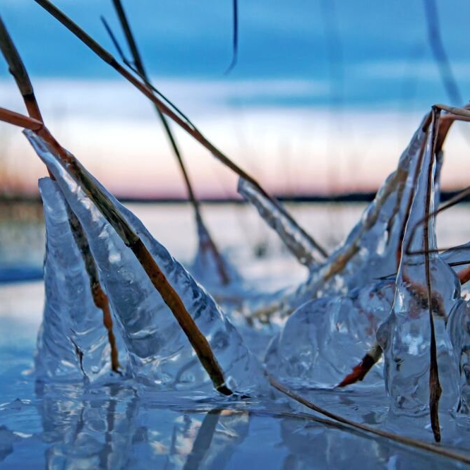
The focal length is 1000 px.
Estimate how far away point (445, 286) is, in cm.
52.6
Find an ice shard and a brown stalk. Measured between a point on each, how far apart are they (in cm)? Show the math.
Ice shard: pixel (419, 305), depth ≈ 52.5 cm
Brown stalk: pixel (428, 281), depth ≈ 49.2 cm
Gap across the image ≈ 1.4 cm
Depth gap = 52.5 - 49.2 = 3.3 cm
Total distance = sqrt(gap across the image^2 + depth gap^2) = sqrt(1.4^2 + 3.3^2) = 3.6 cm
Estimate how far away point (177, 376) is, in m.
0.582
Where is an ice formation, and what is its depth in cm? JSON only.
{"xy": [145, 298], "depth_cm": 55.0}
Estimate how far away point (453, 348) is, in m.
0.526
